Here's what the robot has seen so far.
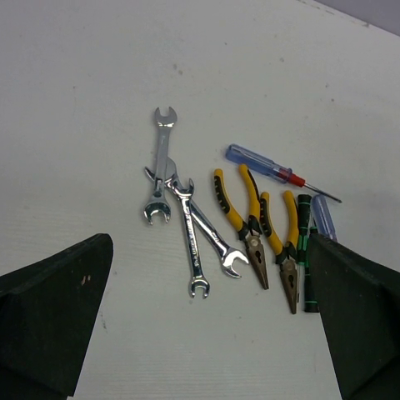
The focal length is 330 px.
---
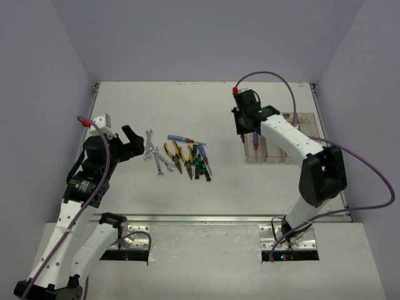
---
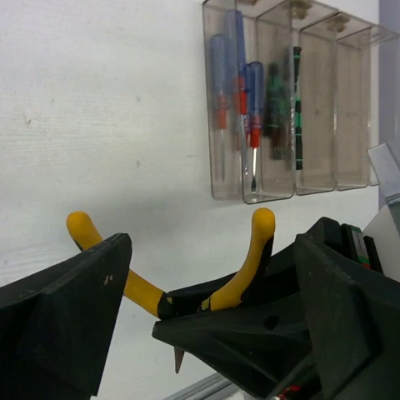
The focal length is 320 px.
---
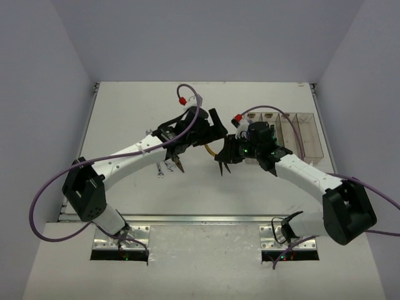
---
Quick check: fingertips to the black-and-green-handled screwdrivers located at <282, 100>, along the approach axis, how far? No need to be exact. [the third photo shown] 11 inches in the pointing direction.
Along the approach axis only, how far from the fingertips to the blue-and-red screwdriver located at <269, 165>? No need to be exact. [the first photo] 9 inches or so.
